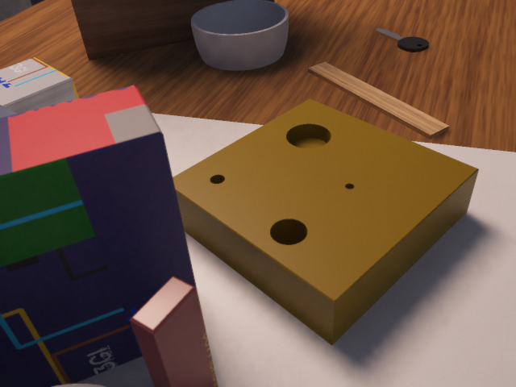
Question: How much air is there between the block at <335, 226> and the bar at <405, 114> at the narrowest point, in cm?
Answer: 5

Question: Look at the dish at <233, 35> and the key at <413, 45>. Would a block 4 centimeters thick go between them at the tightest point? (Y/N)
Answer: Y.

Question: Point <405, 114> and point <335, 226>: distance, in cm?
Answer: 15

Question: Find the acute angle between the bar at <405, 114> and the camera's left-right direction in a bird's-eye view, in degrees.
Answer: 57

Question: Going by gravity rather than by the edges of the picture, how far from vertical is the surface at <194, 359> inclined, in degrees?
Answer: 0

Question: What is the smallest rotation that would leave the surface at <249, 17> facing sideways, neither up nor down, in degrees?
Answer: 7

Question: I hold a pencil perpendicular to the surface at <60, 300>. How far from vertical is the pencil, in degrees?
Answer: 90

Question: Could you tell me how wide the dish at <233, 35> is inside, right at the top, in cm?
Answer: 8

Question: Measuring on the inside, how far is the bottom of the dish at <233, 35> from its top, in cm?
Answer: 3

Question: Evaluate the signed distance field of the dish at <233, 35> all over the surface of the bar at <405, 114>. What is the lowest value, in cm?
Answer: 3

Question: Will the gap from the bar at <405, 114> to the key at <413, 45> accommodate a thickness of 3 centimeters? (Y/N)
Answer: Y.

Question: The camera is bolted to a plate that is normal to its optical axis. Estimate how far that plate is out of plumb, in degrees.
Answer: 40

